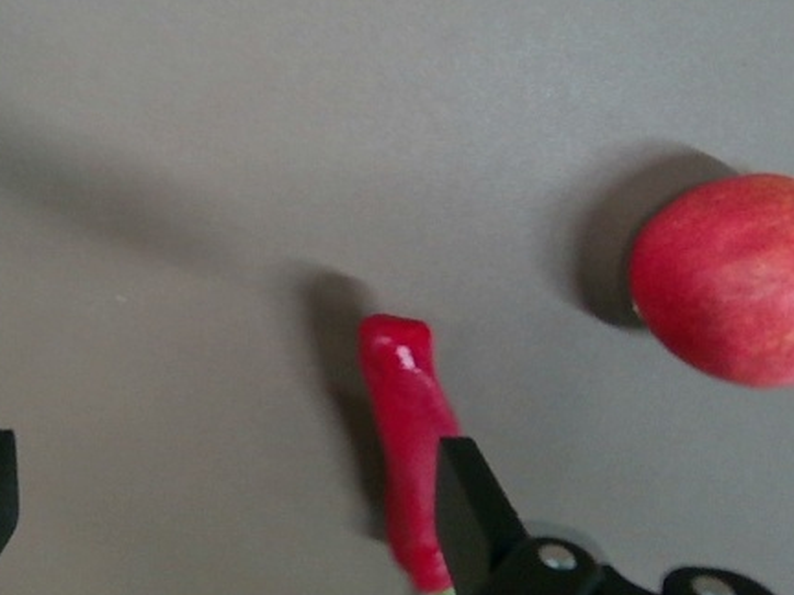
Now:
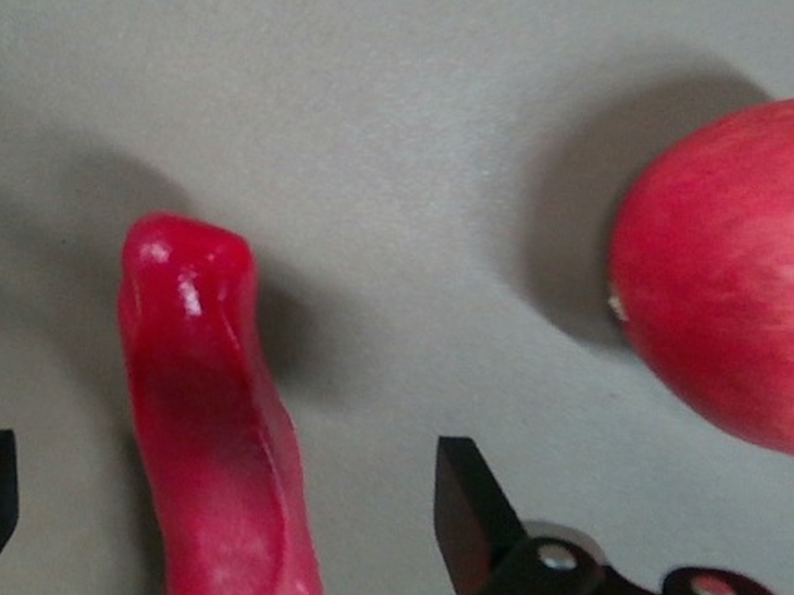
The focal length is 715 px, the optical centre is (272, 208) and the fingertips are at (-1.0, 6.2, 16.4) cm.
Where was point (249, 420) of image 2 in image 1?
[438, 420]
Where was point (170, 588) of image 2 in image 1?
[398, 518]
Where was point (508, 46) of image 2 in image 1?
[543, 160]
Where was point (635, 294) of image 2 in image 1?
[646, 308]
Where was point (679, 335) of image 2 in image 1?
[672, 331]
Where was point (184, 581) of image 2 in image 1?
[407, 513]
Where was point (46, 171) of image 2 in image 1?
[285, 288]
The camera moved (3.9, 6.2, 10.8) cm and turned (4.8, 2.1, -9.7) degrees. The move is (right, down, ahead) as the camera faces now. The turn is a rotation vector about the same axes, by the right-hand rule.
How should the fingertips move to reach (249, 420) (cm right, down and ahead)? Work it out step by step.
Same point in image 1: (438, 420)
Lens distortion: small
Corrected for the turn = (438, 420) rotated by (-4.8, -2.1, 9.7) degrees = (371, 509)
Parallax in x = 371 - 249 = 122 px
Pixels from centre = 371 - 272 = 99 px
Depth = (focal length * move right - pixels from centre * move ahead) / parallax = (715 * 3.9 - 99 * 10.8) / 122 = (2788.5 - 1069.2) / 122 = 1719.3 / 122 = 14.1 cm
Right of the camera = (x - centre x) * depth / focal length = (249 - 272) * 14.1 / 715 = -0.5 cm
Down from the camera = (y - centre y) * depth / focal length = (420 - 208) * 14.1 / 715 = 4.2 cm
Offset = (right, down, depth) - fingertips = (-0.5, 4.2, 14.1) - (-1.0, 6.2, 16.4) = (0.5, -2.0, -2.3) cm
Is that point where the fingertips would close? no
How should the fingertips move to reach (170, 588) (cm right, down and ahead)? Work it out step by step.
Same point in image 1: (398, 518)
Lens distortion: small
Corrected for the turn = (398, 518) rotated by (-4.8, -2.1, 9.7) degrees = (315, 606)
Parallax in x = 315 - 170 = 145 px
Pixels from centre = 315 - 272 = 43 px
Depth = (focal length * move right - pixels from centre * move ahead) / parallax = (715 * 3.9 - 43 * 10.8) / 145 = (2788.5 - 464.4) / 145 = 2324.1 / 145 = 16.0 cm
Right of the camera = (x - centre x) * depth / focal length = (170 - 272) * 16.0 / 715 = -2.3 cm
Down from the camera = (y - centre y) * depth / focal length = (588 - 208) * 16.0 / 715 = 8.5 cm
Offset = (right, down, depth) - fingertips = (-2.3, 8.5, 16.0) - (-1.0, 6.2, 16.4) = (-1.3, 2.3, -0.4) cm
Is that point where the fingertips would close? no
